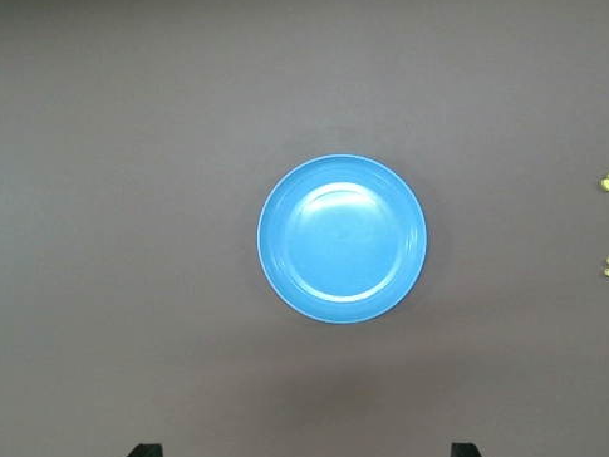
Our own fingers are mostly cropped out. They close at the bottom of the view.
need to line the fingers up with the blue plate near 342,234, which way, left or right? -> right
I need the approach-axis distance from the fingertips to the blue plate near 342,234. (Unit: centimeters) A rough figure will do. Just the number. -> 43
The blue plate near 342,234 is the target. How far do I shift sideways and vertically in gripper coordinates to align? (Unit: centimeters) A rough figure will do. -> right: 1, up: 7
